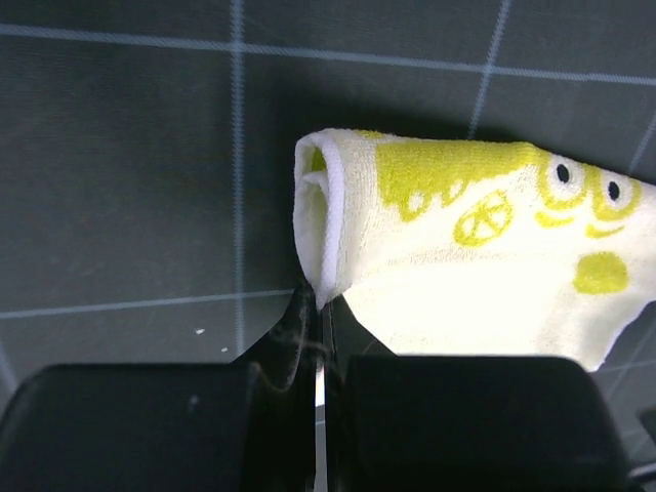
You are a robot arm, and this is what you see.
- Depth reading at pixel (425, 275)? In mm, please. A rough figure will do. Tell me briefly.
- Looks like 179 millimeters.
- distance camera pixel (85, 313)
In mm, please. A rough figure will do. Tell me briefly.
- It's about 177 millimeters away.
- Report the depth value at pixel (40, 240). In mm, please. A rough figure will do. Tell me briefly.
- About 156 millimeters.
